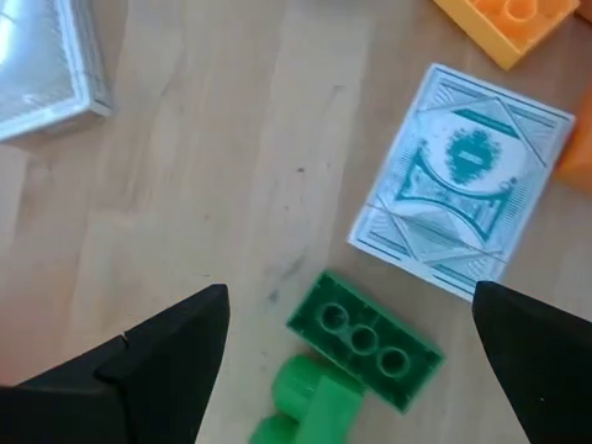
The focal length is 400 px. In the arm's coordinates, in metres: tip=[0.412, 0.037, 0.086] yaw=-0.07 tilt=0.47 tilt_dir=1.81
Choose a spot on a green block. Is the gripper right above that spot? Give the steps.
Green block: at (355, 333)
Where the gripper would land: (360, 282)
Offset right in the picture ≈ -0.001 m
Offset up in the picture ≈ -0.022 m
Picture right, in the arm's axes = (cos(yaw), sin(yaw)) = (cos(-0.07), sin(-0.07)) = (0.998, -0.070)
Picture up, in the arm's axes = (-sin(yaw), cos(yaw)) = (0.070, 0.998)
Move = offset right · picture right + offset up · picture up = -0.001 · (0.998, -0.070) + (-0.022) · (0.070, 0.998) = (-0.003, -0.022) m
Goal = tip + move = (0.412, 0.037) + (-0.003, -0.022) = (0.409, 0.015) m
Distance to move = √((-0.003)² + (-0.022)²) = 0.022 m
Lined up (within 0.02 m)? 0.022 ≥ 0.02, so no
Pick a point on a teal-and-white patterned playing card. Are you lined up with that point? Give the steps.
Teal-and-white patterned playing card: at (479, 141)
Where the gripper would land: (360, 282)
Offset right in the picture ≈ 0.053 m
Offset up in the picture ≈ 0.062 m
Picture right, in the arm's axes = (cos(yaw), sin(yaw)) = (cos(-0.07), sin(-0.07)) = (0.998, -0.070)
Picture up, in the arm's axes = (-sin(yaw), cos(yaw)) = (0.070, 0.998)
Move = offset right · picture right + offset up · picture up = 0.053 · (0.998, -0.070) + 0.062 · (0.070, 0.998) = (0.057, 0.058) m
Goal = tip + move = (0.412, 0.037) + (0.057, 0.058) = (0.469, 0.095) m
Distance to move = √(0.057² + 0.058²) = 0.081 m
Lined up (within 0.02 m)? 0.081 ≥ 0.02, so no
